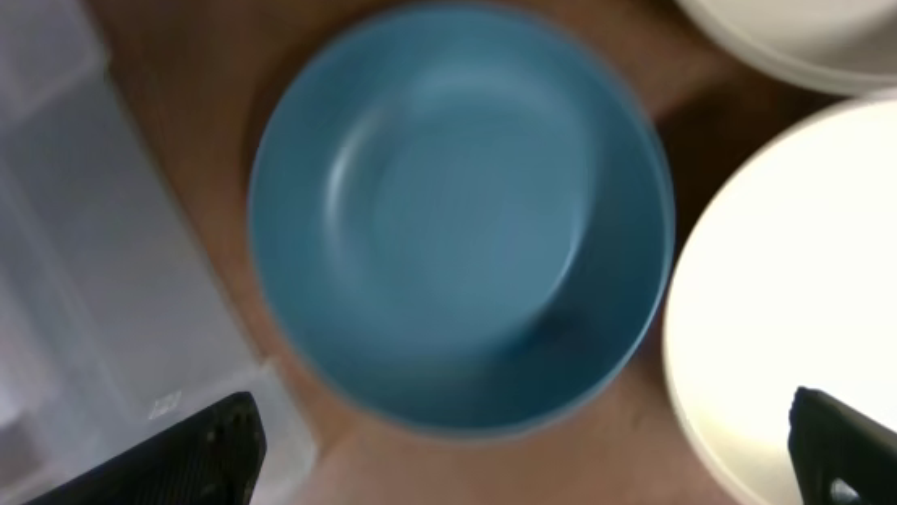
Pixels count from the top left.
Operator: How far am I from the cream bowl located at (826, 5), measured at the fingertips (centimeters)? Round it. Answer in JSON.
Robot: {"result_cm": 26}
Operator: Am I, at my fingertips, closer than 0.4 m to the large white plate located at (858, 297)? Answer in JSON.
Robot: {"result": true}
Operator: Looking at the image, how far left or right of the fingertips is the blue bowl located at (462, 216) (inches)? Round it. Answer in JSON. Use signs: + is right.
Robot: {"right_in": -1}
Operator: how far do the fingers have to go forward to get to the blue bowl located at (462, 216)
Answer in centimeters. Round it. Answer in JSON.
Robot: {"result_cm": 19}
